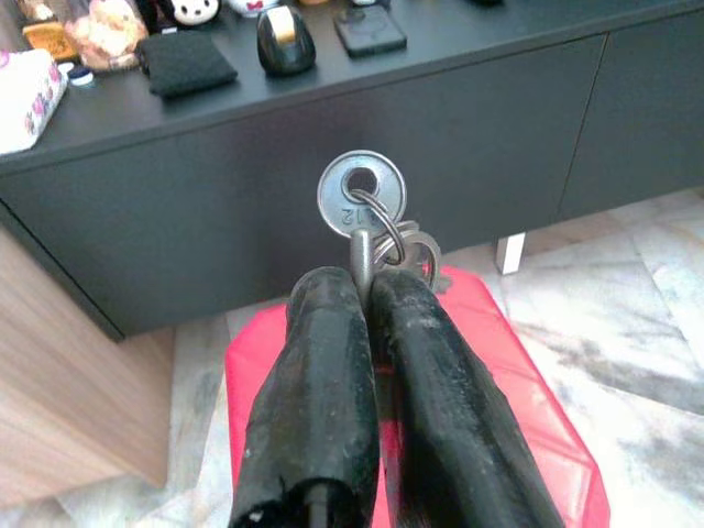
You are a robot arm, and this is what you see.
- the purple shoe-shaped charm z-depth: not in the image
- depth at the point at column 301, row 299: 8 cm
